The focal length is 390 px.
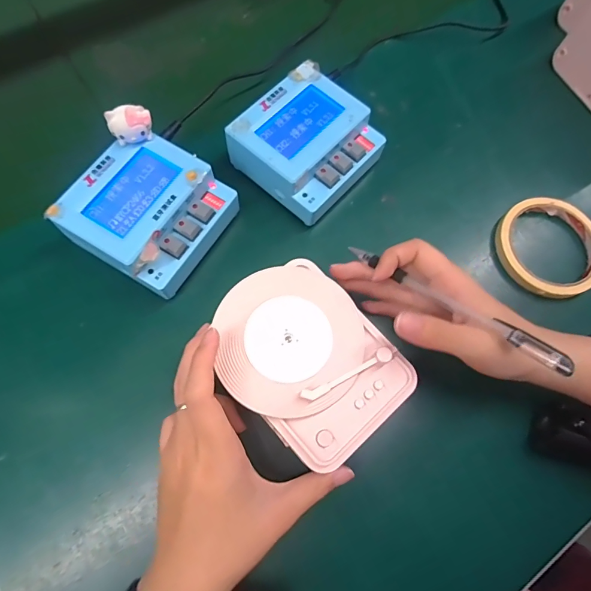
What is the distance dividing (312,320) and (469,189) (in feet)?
0.692

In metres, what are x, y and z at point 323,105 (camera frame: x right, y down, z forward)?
(0.024, -0.160, 0.331)

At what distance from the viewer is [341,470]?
9.80 inches

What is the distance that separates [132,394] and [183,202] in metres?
0.152

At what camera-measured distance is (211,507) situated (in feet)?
0.711

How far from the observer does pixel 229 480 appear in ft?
0.736

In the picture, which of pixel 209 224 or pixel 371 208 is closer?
pixel 209 224

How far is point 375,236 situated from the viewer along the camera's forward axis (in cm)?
34.3

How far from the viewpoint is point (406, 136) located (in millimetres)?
377

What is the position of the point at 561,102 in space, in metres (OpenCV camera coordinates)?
(0.279, -0.201, 0.405)

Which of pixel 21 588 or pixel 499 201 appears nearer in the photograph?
pixel 21 588

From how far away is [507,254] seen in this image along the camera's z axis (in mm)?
331

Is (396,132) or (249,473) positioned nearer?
(249,473)

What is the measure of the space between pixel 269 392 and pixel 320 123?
22.2 cm

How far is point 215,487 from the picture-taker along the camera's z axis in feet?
0.723

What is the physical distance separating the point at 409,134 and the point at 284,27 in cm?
19.3

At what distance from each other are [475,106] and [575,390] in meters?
0.288

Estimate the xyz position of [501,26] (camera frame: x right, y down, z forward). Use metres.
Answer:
(0.230, -0.299, 0.436)

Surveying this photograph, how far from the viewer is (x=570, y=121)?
400mm

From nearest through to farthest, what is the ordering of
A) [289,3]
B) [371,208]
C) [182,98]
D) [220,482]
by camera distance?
[220,482]
[371,208]
[182,98]
[289,3]

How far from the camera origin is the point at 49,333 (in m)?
0.313

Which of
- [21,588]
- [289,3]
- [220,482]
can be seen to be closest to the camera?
[220,482]

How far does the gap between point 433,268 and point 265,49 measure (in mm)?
323
